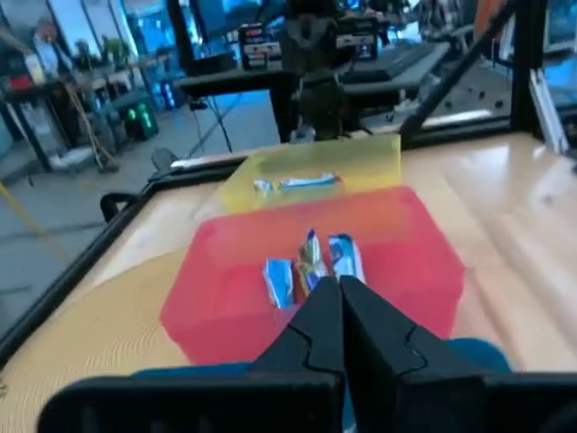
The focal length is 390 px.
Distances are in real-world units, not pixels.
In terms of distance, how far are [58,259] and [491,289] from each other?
2.640 metres

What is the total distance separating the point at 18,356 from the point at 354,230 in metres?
0.399

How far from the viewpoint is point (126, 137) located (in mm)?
4337

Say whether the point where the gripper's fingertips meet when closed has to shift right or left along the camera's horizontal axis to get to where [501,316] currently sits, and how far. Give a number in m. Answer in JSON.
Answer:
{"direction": "right", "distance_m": 0.178}

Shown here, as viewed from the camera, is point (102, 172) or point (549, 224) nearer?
point (549, 224)

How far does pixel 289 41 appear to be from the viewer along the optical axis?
0.481 m

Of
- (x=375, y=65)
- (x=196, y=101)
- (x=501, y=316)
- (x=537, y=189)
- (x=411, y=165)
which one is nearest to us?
(x=501, y=316)

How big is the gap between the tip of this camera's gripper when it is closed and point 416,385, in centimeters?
5.6

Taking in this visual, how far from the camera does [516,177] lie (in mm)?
559

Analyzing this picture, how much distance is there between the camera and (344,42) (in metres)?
0.504

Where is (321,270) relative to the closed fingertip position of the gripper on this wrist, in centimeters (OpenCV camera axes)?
(2.2, 3.5, 29.6)

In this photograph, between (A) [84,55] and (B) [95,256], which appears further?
(A) [84,55]

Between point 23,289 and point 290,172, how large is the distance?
2180 mm

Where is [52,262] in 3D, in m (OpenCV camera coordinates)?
(-1.449, 0.284, 2.409)

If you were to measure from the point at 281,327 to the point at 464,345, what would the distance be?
0.137 meters

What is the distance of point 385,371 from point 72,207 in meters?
3.598

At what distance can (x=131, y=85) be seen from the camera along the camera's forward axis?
14.170ft

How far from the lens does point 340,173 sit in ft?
2.115

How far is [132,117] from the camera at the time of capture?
429.3cm

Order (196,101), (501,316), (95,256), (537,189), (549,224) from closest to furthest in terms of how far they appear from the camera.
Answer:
(501,316) < (549,224) < (537,189) < (95,256) < (196,101)

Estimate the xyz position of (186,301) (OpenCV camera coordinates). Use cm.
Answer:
(-9.6, 8.0, 37.0)

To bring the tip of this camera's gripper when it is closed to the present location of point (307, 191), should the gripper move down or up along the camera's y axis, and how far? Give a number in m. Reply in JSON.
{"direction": "up", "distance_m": 0.052}

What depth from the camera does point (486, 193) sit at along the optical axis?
538mm

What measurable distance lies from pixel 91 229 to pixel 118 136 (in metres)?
1.791

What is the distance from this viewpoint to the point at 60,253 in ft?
8.189

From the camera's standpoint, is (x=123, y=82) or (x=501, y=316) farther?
(x=123, y=82)

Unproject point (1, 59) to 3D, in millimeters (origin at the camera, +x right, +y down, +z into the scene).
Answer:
(-2857, -1564, 3938)
